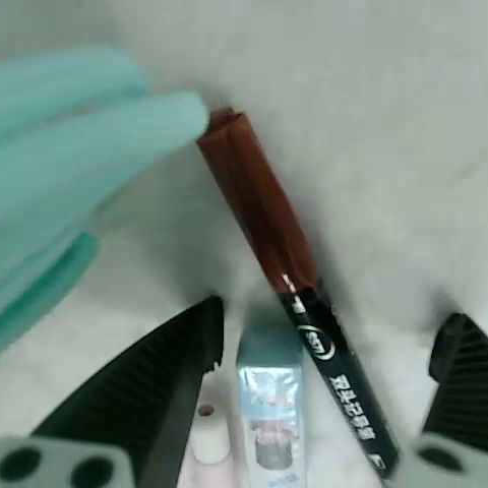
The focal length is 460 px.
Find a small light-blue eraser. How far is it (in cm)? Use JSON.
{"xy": [267, 390], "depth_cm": 12.5}
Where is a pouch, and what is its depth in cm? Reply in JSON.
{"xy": [22, 153], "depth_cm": 10.5}
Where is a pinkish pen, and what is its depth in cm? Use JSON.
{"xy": [209, 438], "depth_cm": 14.6}
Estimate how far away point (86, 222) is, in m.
0.121
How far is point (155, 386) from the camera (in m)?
0.097
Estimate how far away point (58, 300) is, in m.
0.129
